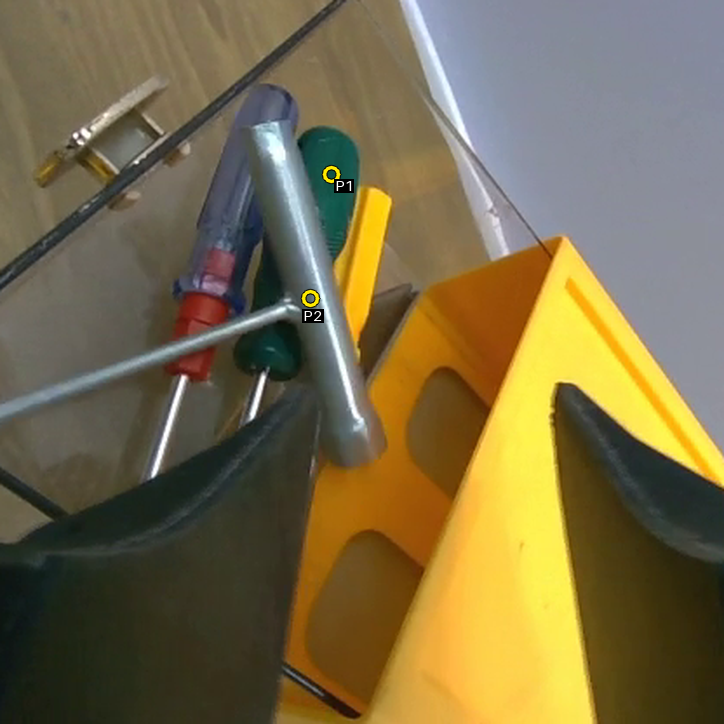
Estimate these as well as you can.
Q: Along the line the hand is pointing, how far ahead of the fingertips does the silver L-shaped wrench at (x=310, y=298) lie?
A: 49 mm.
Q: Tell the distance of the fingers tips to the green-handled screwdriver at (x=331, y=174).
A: 106 mm.
